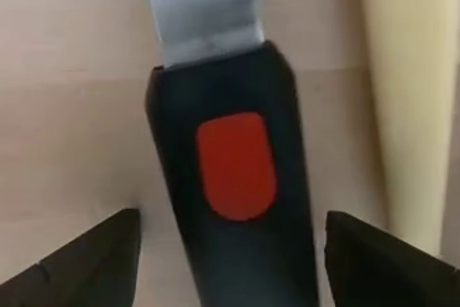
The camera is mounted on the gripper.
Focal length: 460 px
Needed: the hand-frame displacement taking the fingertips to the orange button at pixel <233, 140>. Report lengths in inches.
0.2 in to the left, 1.2 in up and 0.8 in back from the fingertips.
